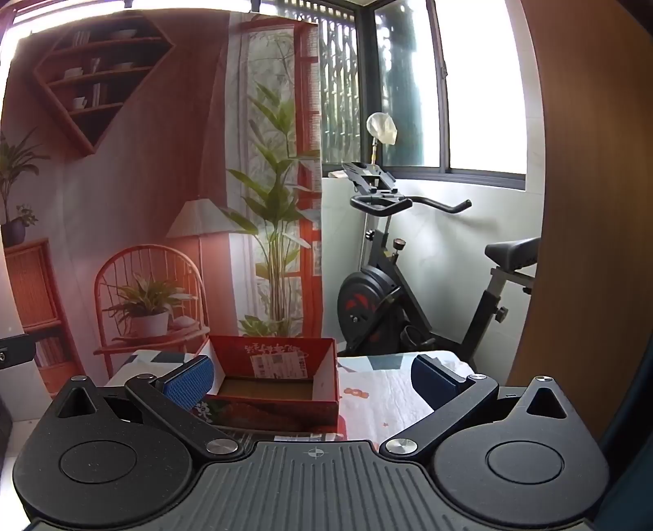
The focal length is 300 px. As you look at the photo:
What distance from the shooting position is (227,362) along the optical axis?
73.2cm

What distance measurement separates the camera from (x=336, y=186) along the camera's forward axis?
5.258ft

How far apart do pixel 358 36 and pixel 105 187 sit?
1.85m

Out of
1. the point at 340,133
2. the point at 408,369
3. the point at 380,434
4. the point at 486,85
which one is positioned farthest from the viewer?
the point at 340,133

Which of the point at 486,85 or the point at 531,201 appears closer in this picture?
the point at 531,201

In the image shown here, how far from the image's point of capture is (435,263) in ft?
4.65

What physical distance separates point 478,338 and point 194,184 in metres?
1.12

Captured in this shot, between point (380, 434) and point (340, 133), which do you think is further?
point (340, 133)

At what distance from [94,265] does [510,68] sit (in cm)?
188.1

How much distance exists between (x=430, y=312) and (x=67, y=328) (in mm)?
1628

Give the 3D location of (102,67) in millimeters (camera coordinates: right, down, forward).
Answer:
(-699, -731, 634)

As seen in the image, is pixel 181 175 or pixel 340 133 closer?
pixel 181 175

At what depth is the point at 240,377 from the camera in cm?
74.2

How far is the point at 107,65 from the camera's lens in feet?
2.10

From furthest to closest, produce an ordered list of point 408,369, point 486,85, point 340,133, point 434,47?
point 340,133 > point 434,47 > point 486,85 > point 408,369

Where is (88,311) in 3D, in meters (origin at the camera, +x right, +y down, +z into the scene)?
(-0.781, 0.089, 0.865)

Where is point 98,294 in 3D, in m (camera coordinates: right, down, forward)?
(-0.736, 0.027, 0.871)

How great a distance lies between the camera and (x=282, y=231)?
45.72 inches

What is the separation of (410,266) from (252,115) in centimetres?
108.1

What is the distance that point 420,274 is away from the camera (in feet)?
4.97

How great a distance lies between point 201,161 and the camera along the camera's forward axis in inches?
36.82

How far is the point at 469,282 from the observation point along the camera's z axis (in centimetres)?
124.6

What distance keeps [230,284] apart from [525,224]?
116.8cm
